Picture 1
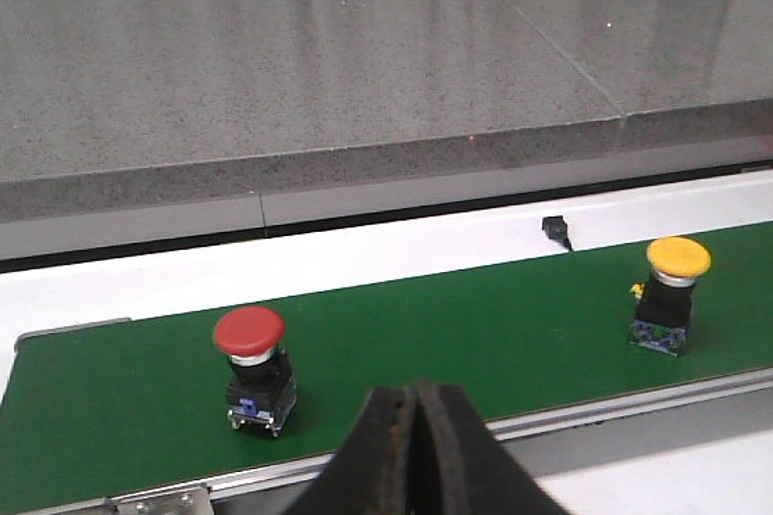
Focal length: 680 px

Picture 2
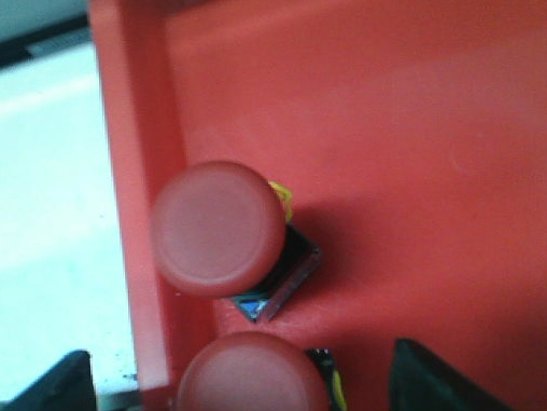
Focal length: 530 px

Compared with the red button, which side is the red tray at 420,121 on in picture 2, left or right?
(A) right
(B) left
A

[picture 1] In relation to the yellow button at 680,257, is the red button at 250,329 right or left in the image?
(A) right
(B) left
B

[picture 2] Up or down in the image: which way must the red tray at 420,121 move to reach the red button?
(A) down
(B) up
A

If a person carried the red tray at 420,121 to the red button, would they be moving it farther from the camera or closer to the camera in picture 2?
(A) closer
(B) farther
A

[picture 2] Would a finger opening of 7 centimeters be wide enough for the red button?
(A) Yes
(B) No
A

